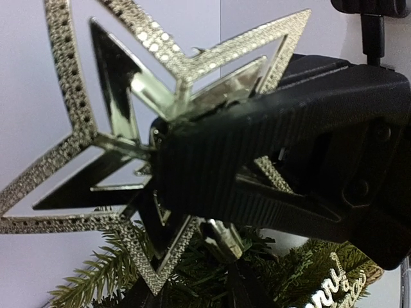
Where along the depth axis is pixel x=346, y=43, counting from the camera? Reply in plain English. Its depth is about 46.9 centimeters.
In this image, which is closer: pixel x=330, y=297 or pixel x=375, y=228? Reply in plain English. Pixel x=375, y=228 is in front.
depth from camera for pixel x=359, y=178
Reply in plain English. Pixel x=359, y=178 sits about 6.1 centimeters away.
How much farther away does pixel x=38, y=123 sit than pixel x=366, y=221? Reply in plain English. 22.3 centimeters more distance.
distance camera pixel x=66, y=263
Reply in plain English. It's about 38.3 centimeters away.
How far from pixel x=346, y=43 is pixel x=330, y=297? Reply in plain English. The distance is about 63.2 centimeters.
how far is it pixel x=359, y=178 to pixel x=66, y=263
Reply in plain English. About 53.6 centimeters apart.
